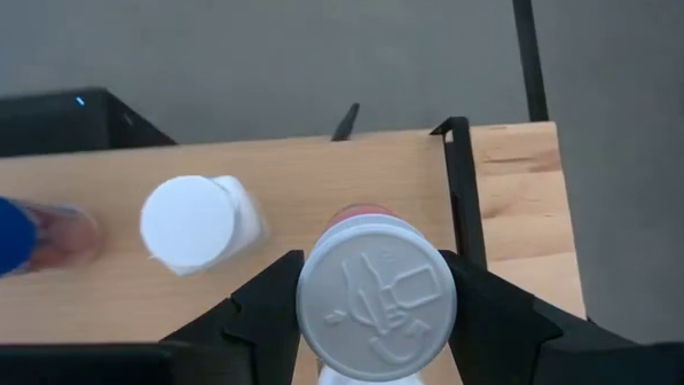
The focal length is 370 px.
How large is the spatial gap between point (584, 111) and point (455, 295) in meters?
1.618

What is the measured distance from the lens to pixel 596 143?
1386 millimetres

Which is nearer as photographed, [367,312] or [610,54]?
[367,312]

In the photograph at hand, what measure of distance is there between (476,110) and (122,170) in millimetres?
1296

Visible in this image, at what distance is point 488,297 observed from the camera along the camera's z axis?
0.074 meters

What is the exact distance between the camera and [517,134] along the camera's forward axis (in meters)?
0.421

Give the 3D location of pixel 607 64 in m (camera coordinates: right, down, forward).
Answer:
(1.028, -0.494, 1.444)

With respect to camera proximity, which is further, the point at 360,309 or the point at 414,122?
the point at 414,122

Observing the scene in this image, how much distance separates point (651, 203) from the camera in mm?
1375

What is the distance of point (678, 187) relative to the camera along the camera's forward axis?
139.7 centimetres

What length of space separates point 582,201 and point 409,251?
1.524 m

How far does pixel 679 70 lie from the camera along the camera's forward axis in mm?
1475

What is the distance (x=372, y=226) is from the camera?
89mm

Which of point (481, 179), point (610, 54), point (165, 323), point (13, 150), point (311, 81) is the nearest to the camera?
point (165, 323)

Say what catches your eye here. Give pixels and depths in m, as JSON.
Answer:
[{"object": "pale cap", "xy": [374, 296], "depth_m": 0.087}, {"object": "white bottle", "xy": [193, 225], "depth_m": 0.161}]

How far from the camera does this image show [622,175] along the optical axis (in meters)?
1.378

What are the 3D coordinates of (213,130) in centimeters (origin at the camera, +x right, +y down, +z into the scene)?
(-42.9, -20.8, 123.7)

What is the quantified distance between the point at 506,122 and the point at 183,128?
3.696 ft
